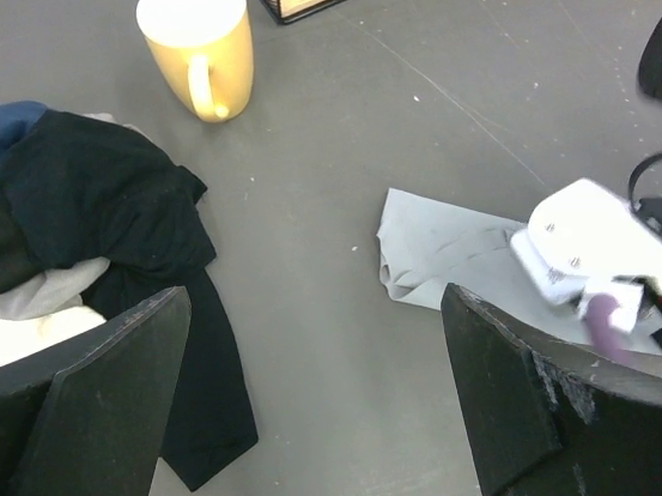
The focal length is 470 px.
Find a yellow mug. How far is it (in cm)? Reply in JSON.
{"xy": [193, 22], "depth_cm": 34.0}
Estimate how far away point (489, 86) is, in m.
0.432
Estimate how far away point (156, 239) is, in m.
0.341
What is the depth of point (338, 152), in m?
0.409
